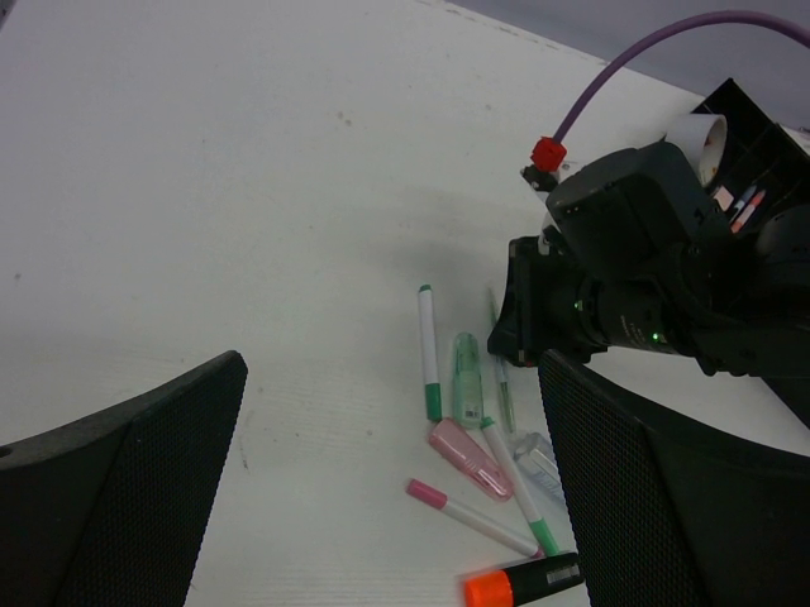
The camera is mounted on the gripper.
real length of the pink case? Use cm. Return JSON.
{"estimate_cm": 8.7}

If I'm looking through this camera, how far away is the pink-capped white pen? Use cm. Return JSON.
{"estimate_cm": 39.1}

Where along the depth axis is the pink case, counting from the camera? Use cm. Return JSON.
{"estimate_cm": 40.4}

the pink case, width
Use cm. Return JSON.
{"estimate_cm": 2.6}

